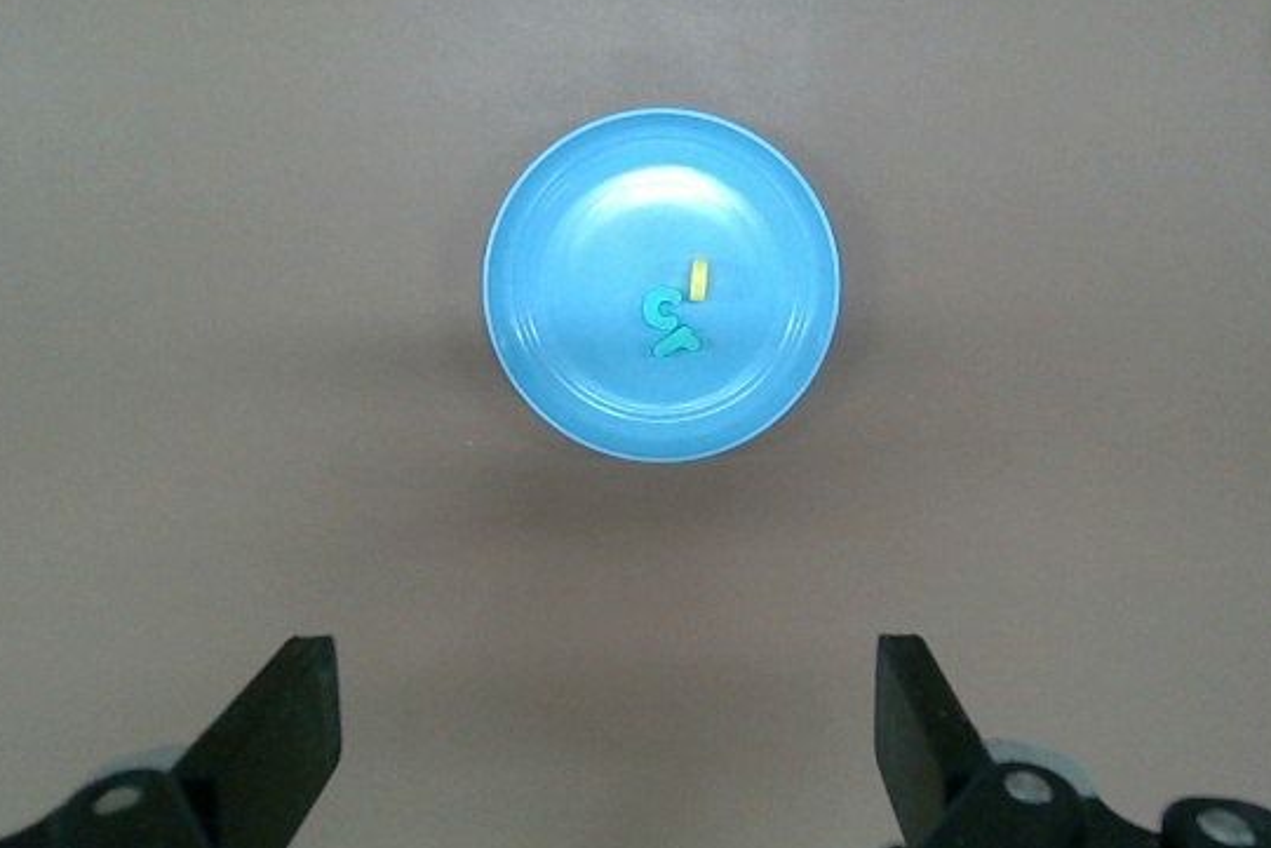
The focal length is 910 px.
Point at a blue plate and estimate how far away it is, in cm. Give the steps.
Pixel: (663, 278)
Edges: (503, 206), (818, 364)
Apparent size = √((818 − 503)² + (364 − 206)²) = 352 px
Real size ≈ 19.7 cm
Distance from the camera = focal length × real size ÷ apparent size = 910 × 19.7 ÷ 352 = 50.9 cm
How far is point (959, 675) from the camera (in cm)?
57.0
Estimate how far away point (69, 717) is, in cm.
55.8
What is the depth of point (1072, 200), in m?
0.526
